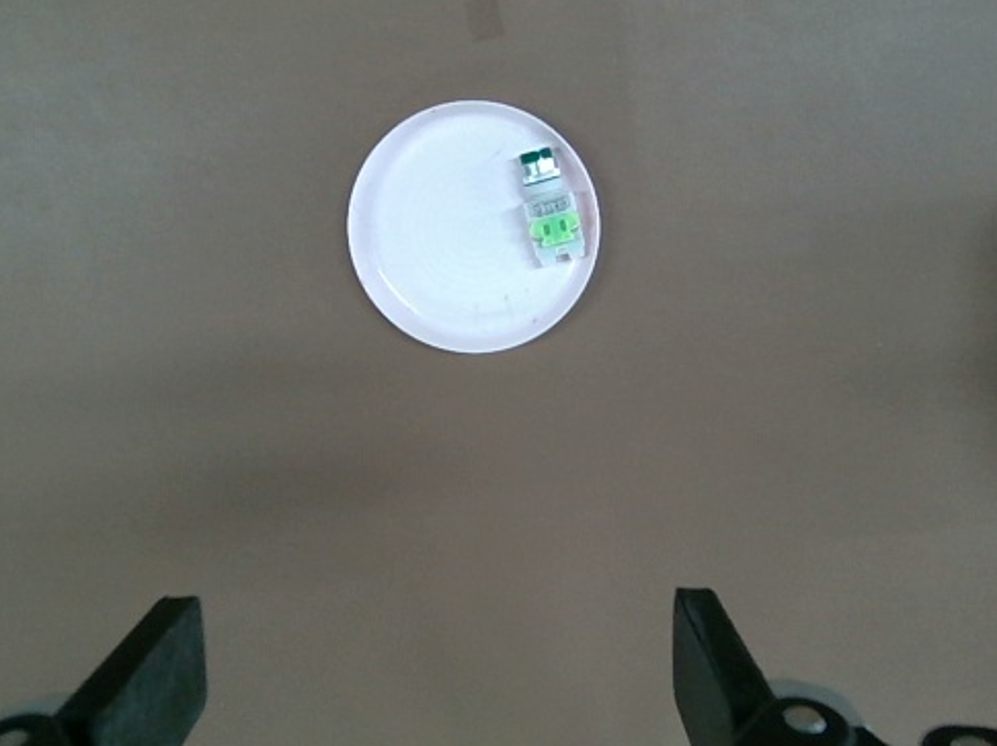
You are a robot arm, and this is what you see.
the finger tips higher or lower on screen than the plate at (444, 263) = lower
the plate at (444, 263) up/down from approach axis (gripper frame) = up: 5.7 cm
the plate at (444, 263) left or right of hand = left
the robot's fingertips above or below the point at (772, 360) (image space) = below
